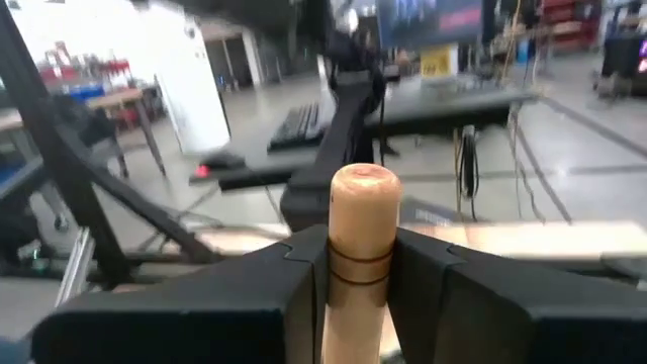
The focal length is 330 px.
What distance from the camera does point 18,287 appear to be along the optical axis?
0.596 meters

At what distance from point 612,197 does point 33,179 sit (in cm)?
288.8

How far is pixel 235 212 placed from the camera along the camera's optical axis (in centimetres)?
255.4

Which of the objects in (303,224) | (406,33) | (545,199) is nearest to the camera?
(303,224)

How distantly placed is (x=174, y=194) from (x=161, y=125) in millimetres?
2498

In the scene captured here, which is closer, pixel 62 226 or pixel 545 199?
pixel 545 199

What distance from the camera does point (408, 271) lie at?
0.249 ft

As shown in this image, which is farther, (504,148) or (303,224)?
(504,148)

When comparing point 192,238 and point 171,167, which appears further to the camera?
point 171,167

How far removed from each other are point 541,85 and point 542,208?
12.347 feet

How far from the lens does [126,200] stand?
449 mm

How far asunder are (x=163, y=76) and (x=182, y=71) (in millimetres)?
220

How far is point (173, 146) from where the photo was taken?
481.7 cm

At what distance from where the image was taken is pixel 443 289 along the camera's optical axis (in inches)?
2.39

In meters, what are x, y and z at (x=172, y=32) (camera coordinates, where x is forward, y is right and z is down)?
(3.669, -1.713, -1.698)

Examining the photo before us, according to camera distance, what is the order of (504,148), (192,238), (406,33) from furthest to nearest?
(504,148)
(406,33)
(192,238)

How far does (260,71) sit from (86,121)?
15.814 ft

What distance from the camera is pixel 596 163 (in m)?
2.591

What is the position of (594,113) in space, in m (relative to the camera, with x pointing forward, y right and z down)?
(3.593, 3.006, -0.770)

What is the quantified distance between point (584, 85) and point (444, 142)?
285.9 cm

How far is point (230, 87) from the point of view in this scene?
5.173 m

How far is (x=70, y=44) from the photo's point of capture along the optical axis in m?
3.686

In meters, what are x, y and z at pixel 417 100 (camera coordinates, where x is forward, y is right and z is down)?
(0.800, 0.228, -0.202)
